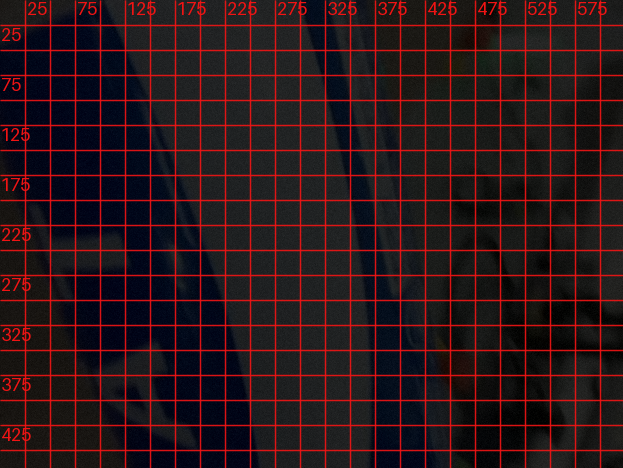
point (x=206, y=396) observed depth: 8.1 cm.
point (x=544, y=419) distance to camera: 86.4 cm.
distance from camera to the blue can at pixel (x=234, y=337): 7.9 cm.
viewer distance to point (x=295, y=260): 7.9 cm.
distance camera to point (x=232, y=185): 7.4 cm.
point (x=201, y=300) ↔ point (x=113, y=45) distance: 3.2 cm.
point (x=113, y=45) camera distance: 6.8 cm.
